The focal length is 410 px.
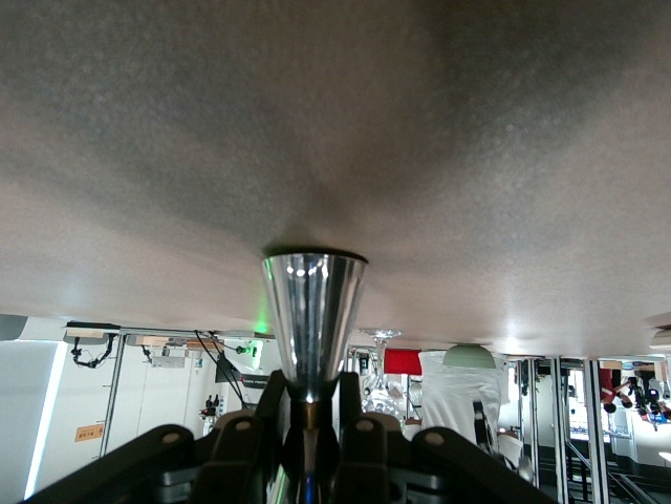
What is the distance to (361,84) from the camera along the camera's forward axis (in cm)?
5.3

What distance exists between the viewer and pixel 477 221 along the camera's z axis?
10.0 cm

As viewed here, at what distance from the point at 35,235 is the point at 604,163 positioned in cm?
16.7

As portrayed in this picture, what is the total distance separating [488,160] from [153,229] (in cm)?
9.9

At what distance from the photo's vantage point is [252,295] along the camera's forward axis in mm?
273

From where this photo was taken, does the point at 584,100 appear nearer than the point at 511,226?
Yes

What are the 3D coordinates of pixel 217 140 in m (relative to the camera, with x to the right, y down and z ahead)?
(-0.020, -0.020, 0.068)

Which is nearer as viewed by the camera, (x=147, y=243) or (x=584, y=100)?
(x=584, y=100)

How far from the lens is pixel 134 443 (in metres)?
0.108

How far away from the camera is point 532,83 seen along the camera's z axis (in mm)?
50

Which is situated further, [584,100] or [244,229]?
[244,229]

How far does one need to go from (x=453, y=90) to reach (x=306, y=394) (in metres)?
0.111

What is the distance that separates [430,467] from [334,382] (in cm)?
4.6

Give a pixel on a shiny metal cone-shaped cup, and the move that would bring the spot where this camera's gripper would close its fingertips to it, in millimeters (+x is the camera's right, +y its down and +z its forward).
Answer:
(311,306), offset (1, -46, -30)

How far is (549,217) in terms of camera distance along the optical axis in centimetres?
9.6

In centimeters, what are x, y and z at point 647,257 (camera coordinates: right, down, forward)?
(9.6, 0.0, 12.6)

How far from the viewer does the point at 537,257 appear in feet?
0.436

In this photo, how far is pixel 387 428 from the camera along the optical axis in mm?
124
